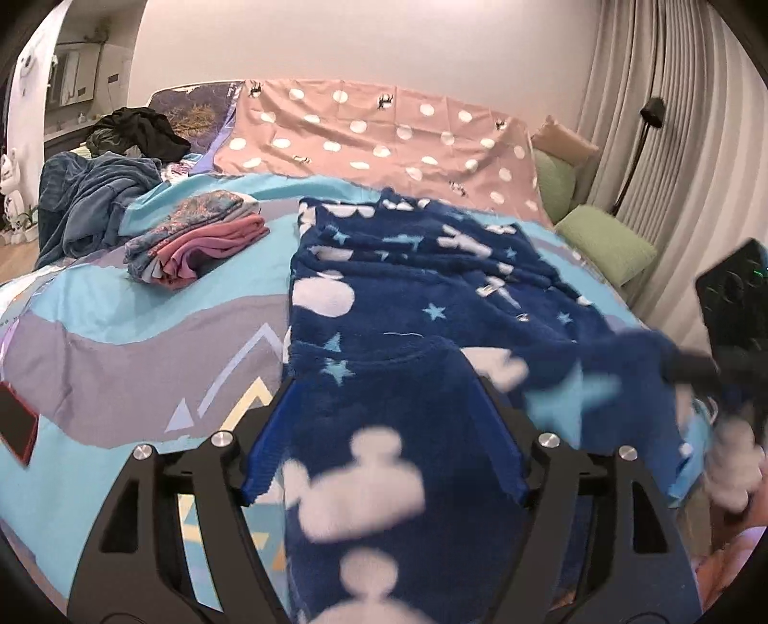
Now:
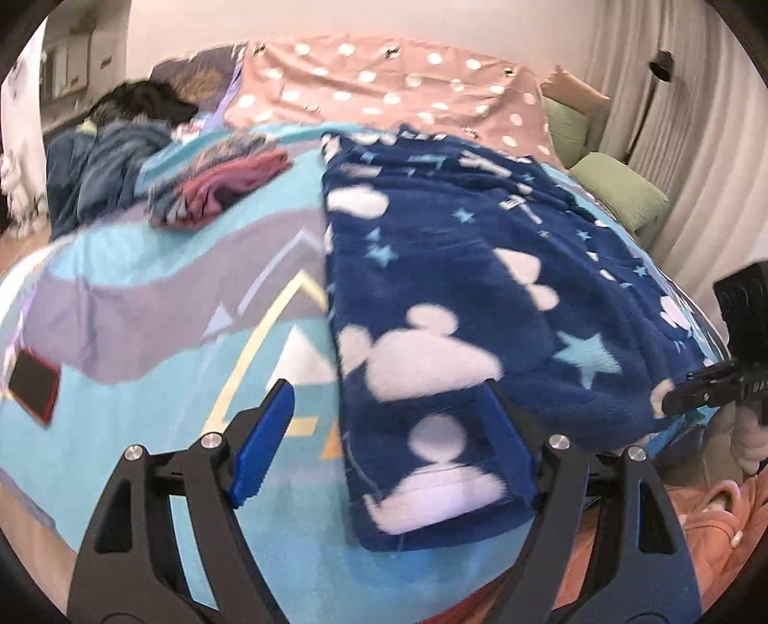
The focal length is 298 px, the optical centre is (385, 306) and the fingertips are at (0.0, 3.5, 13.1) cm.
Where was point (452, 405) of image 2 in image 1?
[386, 542]
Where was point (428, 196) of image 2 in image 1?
[399, 287]
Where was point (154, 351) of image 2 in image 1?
[123, 424]
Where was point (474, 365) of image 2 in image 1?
[411, 503]
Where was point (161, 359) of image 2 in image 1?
[128, 437]
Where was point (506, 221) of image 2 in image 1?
[480, 312]
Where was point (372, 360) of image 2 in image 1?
[307, 501]
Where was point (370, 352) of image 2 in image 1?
[306, 493]
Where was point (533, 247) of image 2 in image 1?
[506, 341]
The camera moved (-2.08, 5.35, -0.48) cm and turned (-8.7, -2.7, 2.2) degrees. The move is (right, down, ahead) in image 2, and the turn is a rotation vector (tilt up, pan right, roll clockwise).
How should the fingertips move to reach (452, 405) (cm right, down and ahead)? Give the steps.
In image 1: (386, 542)
Lens distortion: too large to triangulate
Depth by eye ≈ 13.4 cm
Right of the camera ≈ 3.2 cm
Down from the camera ≈ 4.7 cm
Offset = (right, down, depth) - fingertips = (3.2, 4.7, 13.4) - (0.0, 3.5, 13.1) = (3.2, 1.2, 0.3) cm
Between the fingers? maybe
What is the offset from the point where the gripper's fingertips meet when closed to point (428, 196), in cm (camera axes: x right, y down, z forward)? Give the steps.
In image 1: (399, 287)
Lens distortion: too large to triangulate
Depth by eye ≈ 30.8 cm
Right of the camera ≈ 4.7 cm
Down from the camera ≈ -12.0 cm
Offset = (right, down, depth) - fingertips = (4.7, -12.0, 30.8) - (0.0, 3.5, 13.1) = (4.7, -15.5, 17.7) cm
Between the fingers? no
